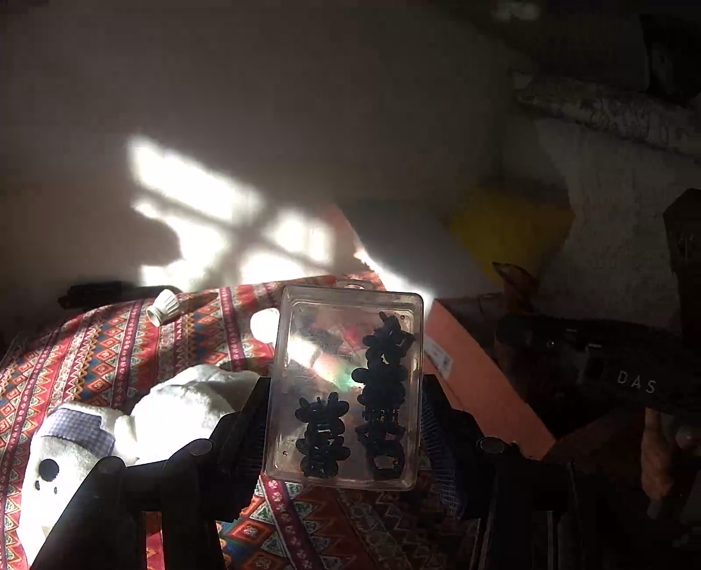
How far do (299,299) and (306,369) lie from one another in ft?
0.094

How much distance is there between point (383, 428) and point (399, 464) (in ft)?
0.052

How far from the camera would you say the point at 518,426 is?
262mm

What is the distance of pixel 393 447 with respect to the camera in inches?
3.40

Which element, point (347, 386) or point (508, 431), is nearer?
point (347, 386)

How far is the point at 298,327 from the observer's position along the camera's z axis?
10.6 cm

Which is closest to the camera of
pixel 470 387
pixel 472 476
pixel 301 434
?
pixel 472 476

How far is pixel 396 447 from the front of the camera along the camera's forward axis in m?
0.086

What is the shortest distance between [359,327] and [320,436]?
0.044 m

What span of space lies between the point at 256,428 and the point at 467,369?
13.56 inches

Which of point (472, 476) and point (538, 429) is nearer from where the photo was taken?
point (472, 476)

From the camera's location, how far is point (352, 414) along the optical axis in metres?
0.093

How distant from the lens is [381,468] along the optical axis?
8.5cm

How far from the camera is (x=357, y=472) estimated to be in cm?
8.4

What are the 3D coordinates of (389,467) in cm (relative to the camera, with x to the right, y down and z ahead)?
(1.5, 6.3, 8.5)

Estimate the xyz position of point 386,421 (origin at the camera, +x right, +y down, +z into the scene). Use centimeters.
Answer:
(1.3, 4.6, 9.0)

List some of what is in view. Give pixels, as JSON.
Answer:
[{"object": "clear plastic case", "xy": [346, 390]}, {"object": "patterned cloth", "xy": [132, 342]}]

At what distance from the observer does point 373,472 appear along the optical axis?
84 millimetres
